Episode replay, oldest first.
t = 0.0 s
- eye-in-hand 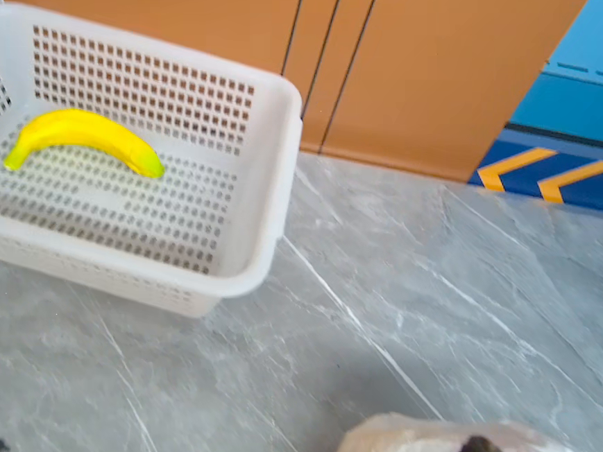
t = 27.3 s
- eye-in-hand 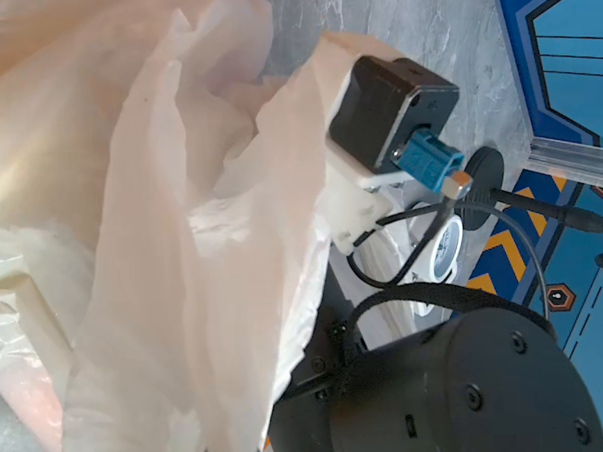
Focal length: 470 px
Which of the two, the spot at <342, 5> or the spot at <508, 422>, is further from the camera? The spot at <342, 5>
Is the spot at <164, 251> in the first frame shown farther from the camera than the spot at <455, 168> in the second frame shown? Yes
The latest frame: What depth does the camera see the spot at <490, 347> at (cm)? Approx. 15 cm
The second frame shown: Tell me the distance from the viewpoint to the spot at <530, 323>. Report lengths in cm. Approx. 16 cm
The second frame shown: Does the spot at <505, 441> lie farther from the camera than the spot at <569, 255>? No
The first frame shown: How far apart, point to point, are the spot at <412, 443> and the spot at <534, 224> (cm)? Approx. 40 cm
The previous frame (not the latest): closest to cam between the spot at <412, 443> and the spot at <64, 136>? The spot at <412, 443>
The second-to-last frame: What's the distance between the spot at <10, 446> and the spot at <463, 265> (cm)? Approx. 45 cm
